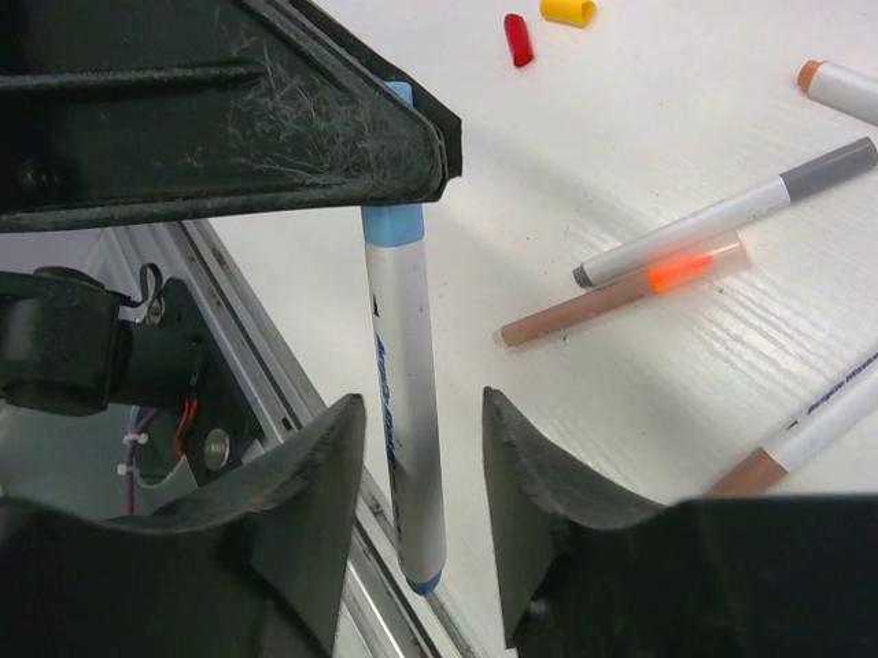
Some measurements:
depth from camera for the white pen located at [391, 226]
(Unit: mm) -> 104 millimeters
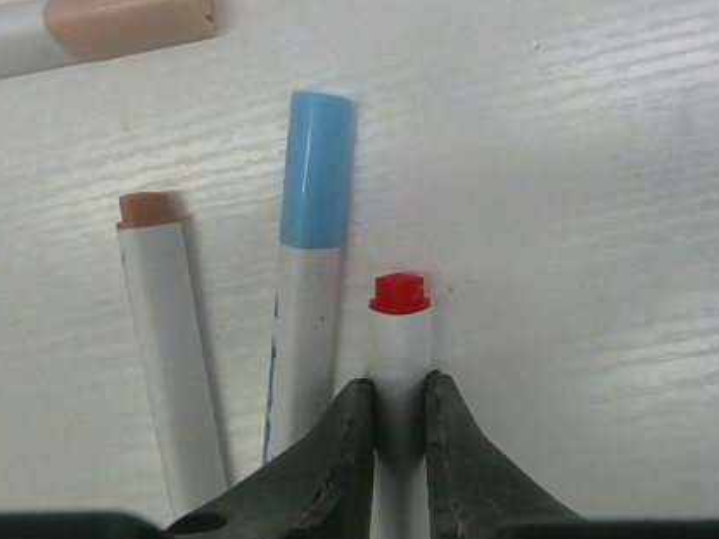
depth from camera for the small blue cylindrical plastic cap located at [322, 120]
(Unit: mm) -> 130 millimeters
